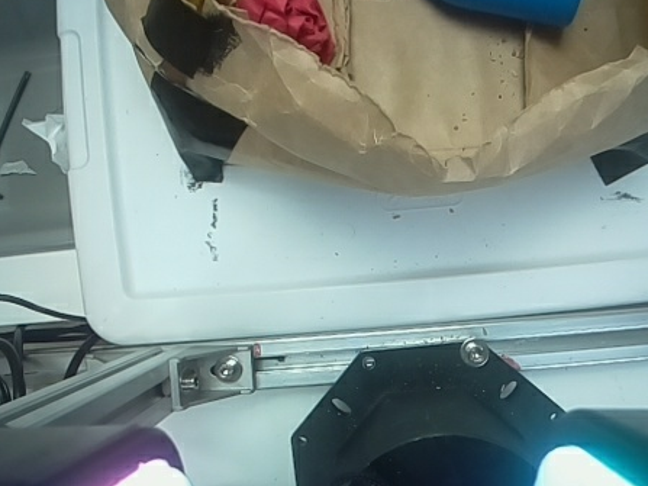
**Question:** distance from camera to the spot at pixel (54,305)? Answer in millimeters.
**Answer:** Approximately 321 mm

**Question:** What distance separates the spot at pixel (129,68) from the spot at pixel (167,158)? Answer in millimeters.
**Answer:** Approximately 65 mm

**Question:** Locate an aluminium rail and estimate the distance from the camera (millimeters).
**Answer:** (602,331), 264 mm

